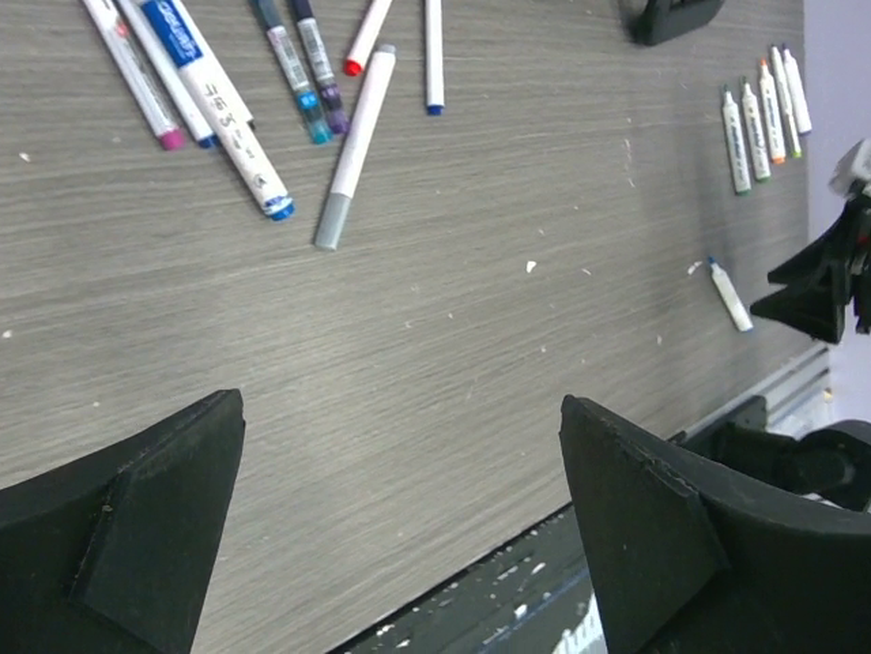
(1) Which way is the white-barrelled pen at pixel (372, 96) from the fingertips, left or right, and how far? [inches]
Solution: 0.7 inches to the left
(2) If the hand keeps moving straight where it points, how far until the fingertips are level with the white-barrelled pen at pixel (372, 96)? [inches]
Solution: 8.9 inches
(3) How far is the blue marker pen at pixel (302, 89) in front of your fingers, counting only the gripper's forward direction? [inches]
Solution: 8.1 inches
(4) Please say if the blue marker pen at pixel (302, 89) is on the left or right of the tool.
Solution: Left
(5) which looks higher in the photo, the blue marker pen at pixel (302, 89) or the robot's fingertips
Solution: The blue marker pen at pixel (302, 89)
